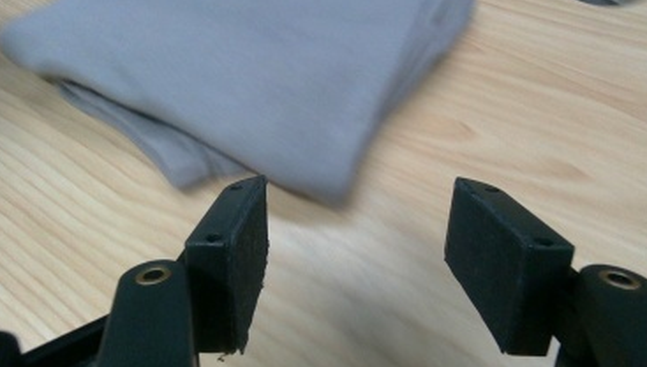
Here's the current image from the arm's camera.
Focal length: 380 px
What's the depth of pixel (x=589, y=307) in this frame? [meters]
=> Approximately 0.06 meters.
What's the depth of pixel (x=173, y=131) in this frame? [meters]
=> Approximately 0.18 meters.
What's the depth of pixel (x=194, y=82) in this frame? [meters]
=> Approximately 0.17 meters.
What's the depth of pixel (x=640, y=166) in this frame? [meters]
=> Approximately 0.17 meters.
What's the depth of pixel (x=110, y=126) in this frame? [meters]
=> Approximately 0.20 meters.
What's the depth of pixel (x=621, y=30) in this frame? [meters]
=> Approximately 0.23 meters.
